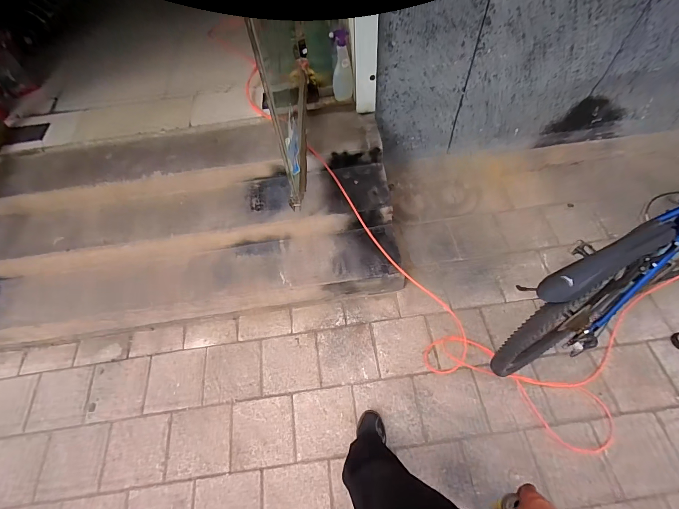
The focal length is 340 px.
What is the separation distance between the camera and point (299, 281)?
4.802 feet

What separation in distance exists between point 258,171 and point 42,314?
105.9 cm

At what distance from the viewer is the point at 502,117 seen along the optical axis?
1.664 m

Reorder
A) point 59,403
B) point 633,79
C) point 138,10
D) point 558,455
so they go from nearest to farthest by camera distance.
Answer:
point 558,455 → point 59,403 → point 633,79 → point 138,10

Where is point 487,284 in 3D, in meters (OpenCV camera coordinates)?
(0.676, 0.137, 1.533)

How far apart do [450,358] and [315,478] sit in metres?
0.692

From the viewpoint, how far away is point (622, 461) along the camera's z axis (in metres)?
1.174

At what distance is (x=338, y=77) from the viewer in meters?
1.479

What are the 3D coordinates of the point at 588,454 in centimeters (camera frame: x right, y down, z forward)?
(89.0, 71.6, 119.5)

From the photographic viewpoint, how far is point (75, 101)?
173.7 centimetres

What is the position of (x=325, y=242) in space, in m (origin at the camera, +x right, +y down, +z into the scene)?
(-0.060, -0.053, 1.494)

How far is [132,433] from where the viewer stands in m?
1.312

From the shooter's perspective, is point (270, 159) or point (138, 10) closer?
point (270, 159)

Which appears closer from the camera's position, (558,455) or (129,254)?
(558,455)

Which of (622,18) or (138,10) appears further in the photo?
(138,10)

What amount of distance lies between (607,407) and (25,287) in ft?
7.678

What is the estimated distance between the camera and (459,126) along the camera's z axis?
1.701 m

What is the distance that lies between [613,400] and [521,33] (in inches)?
57.68

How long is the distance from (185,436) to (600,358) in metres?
1.673

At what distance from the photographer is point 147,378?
1.431 metres

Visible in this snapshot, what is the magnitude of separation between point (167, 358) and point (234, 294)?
0.415 meters

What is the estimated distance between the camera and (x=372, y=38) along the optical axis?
1278 mm

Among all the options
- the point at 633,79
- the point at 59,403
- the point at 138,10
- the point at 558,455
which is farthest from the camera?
the point at 138,10
